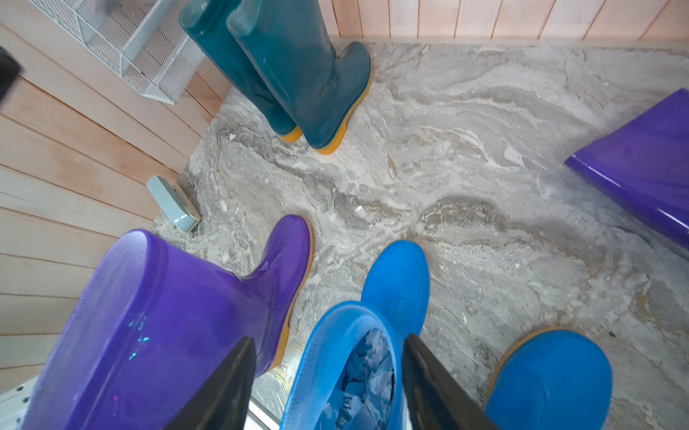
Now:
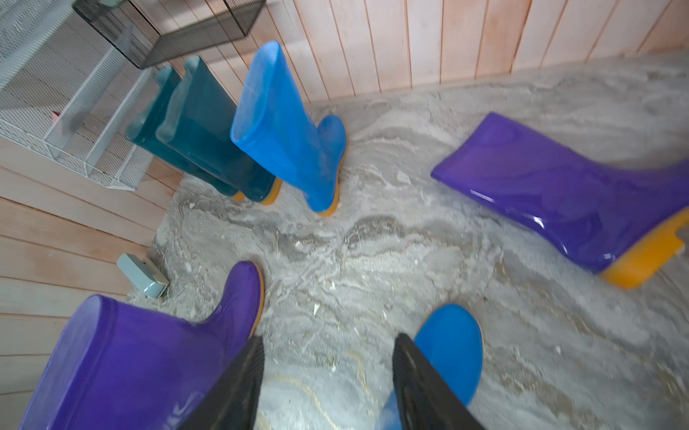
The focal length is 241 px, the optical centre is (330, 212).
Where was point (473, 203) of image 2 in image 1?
[616, 209]
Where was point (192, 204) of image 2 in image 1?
[232, 136]
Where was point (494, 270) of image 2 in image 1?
[632, 302]
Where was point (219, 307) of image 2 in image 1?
[265, 262]
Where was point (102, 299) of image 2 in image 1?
[149, 236]
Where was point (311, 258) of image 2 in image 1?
[375, 229]
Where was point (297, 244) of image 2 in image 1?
[358, 209]
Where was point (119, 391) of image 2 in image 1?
[162, 357]
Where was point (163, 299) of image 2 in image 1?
[193, 234]
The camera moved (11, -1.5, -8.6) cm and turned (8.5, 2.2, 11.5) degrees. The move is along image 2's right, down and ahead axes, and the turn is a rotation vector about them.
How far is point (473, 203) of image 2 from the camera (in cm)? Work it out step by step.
Same point in image 1: (616, 209)
Lens distortion: small
Corrected for the turn = (616, 209) rotated by (-8.5, -2.2, -11.5) degrees = (590, 191)
Disparity in x = 590 - 473 = 117 px
Pixels from centre = 590 - 330 = 260 px
Depth = (focal length · move right - pixels from centre · move ahead) / disparity = (241 · 11 - 260 · (-8.6)) / 117 = (2651 - (-2236)) / 117 = 4887 / 117 = 41.8 cm
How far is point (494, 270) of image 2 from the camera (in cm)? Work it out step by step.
Same point in image 1: (632, 302)
Lens distortion: small
Corrected for the turn = (632, 302) rotated by (-8.5, -2.2, -11.5) degrees = (638, 276)
Disparity in x = 638 - 494 = 144 px
Pixels from centre = 638 - 330 = 308 px
Depth = (focal length · move right - pixels from centre · move ahead) / disparity = (241 · 11 - 308 · (-8.6)) / 144 = (2651 - (-2648.8)) / 144 = 5299.8 / 144 = 36.8 cm
